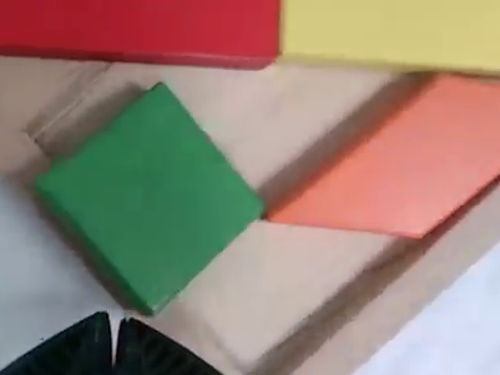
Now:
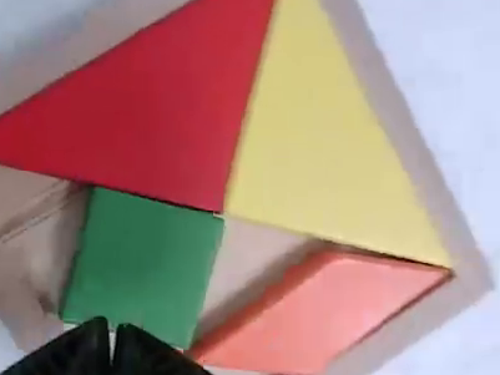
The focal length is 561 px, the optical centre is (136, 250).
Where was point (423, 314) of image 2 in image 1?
out of view
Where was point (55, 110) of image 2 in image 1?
out of view
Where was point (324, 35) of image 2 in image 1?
out of view
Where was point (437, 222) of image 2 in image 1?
out of view
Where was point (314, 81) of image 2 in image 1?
out of view
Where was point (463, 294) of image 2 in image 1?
out of view
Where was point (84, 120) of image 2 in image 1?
out of view
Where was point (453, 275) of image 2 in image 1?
out of view
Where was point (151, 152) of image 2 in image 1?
out of view
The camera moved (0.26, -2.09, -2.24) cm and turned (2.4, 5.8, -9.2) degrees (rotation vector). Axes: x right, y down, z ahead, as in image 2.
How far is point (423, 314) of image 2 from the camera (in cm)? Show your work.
In image 1: out of view, so can't triangulate
Depth by eye ≈ 15.9 cm
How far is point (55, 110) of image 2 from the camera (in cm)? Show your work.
In image 1: out of view, so can't triangulate
Depth by eye ≈ 13.9 cm
